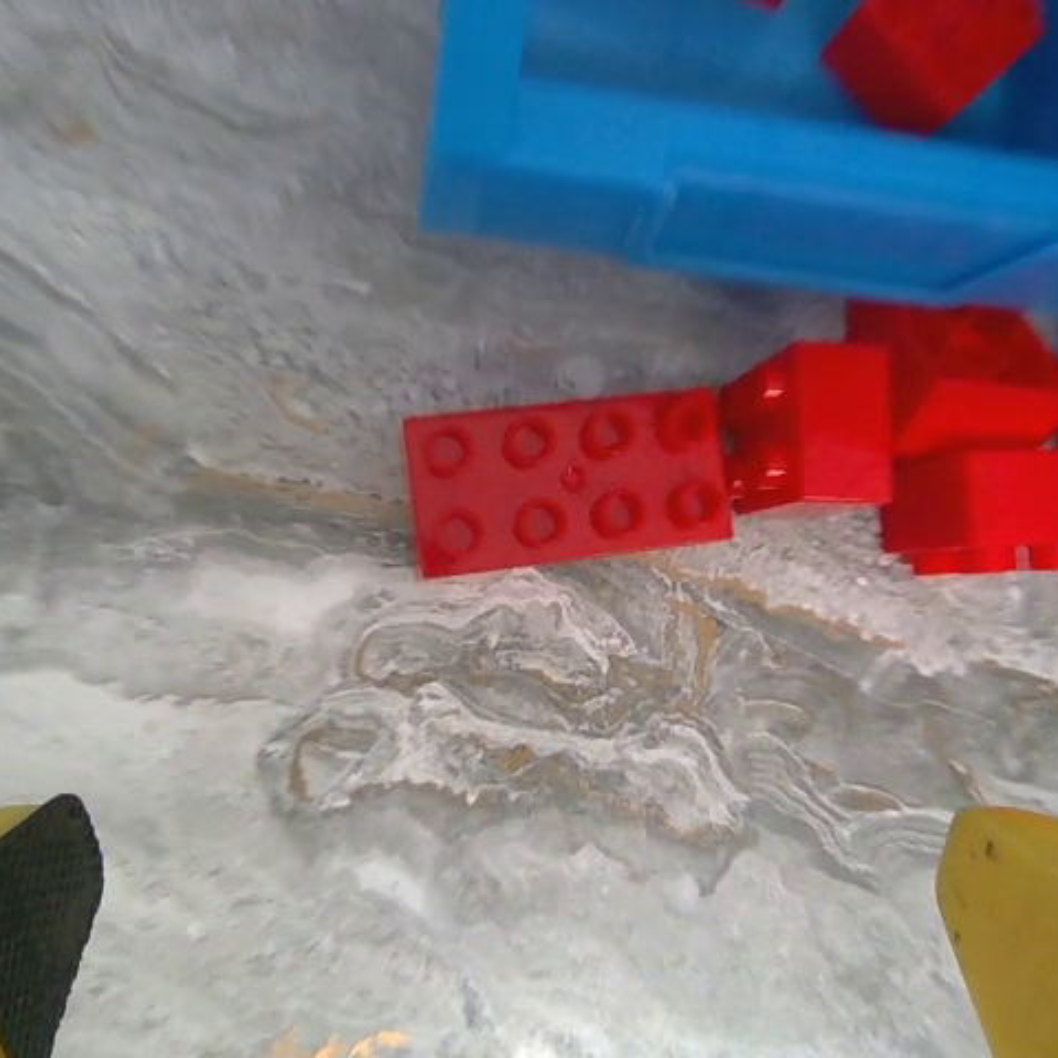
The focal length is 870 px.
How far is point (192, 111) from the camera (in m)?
0.19
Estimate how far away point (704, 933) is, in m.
0.19
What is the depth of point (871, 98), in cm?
19.9
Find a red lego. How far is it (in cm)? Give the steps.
Location: (616, 474)
Opposite edges: (413, 498), (724, 464)
Size in pixels = sqrt((724 - 413)**2 + (498 - 464)**2) = 313 px
Actual size ~ 6.3 cm
Depth = focal length * actual size / size in pixels = 870 * 6.3 / 313 = 17.5 cm
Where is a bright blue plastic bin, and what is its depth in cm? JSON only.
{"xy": [666, 133], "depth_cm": 13.9}
